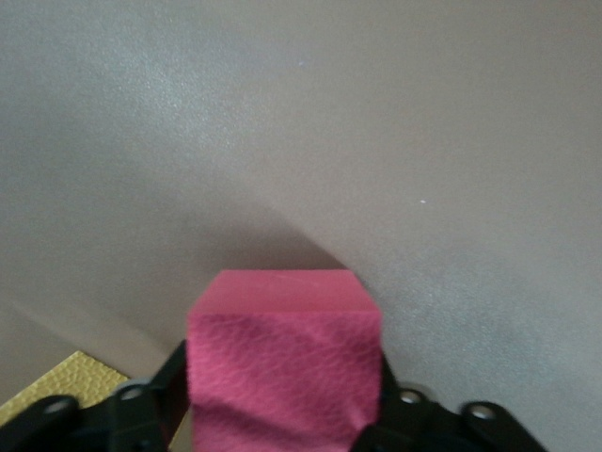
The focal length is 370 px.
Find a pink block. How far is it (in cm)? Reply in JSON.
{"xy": [283, 347], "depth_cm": 10.6}
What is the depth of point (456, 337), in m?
0.176
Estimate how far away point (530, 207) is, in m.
0.171
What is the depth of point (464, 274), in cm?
17.3
